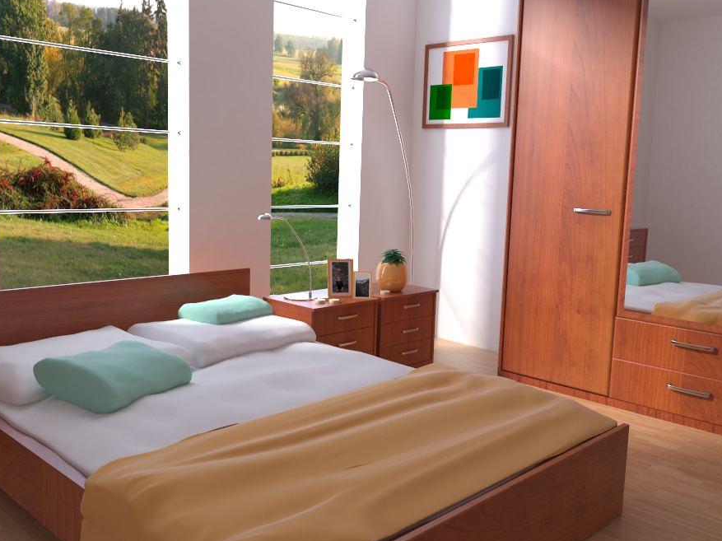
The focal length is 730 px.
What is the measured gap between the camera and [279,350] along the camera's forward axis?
3019 millimetres

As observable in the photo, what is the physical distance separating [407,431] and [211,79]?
227 centimetres

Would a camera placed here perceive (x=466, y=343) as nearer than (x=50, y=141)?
Yes

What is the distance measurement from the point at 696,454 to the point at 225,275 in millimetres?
2191

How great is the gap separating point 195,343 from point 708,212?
216 centimetres

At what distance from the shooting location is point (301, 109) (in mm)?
6144

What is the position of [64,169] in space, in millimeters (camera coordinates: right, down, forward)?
(-2108, -721, 5234)

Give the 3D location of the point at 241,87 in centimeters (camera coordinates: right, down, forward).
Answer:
(-61, -94, 375)

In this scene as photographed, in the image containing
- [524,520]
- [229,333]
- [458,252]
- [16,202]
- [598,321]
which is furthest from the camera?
[16,202]

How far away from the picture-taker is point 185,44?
352cm

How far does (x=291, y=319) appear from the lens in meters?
3.22

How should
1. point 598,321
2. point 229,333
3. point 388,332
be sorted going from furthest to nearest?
point 388,332
point 598,321
point 229,333

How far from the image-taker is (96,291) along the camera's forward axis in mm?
3061

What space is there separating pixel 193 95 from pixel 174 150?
296mm

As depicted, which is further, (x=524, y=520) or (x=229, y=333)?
(x=229, y=333)

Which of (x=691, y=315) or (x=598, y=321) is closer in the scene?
(x=691, y=315)

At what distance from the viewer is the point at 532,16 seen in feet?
11.6

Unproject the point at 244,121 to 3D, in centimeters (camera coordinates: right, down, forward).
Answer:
(-60, -77, 379)

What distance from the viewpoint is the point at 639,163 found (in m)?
3.21

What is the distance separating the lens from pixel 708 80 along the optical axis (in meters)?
2.98

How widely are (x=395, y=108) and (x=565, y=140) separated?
1.41m

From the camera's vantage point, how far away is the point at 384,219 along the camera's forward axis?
4.63 meters

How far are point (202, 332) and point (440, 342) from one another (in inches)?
79.9
